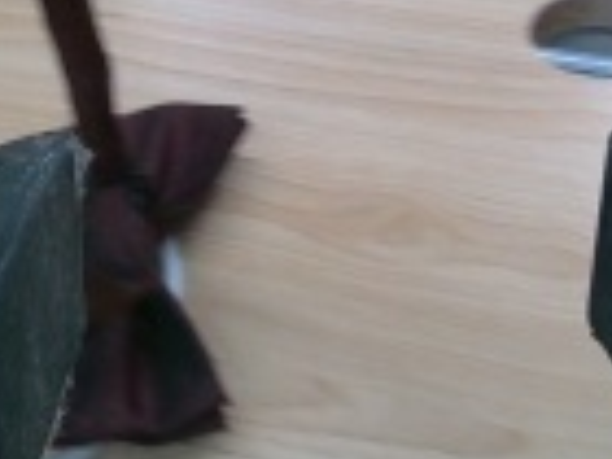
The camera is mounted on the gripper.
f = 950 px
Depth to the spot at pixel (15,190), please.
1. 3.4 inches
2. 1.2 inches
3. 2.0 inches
1
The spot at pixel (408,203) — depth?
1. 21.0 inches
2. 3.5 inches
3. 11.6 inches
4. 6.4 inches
3
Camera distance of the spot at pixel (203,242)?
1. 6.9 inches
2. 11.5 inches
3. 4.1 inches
2
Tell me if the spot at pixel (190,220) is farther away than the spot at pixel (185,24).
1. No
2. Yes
1
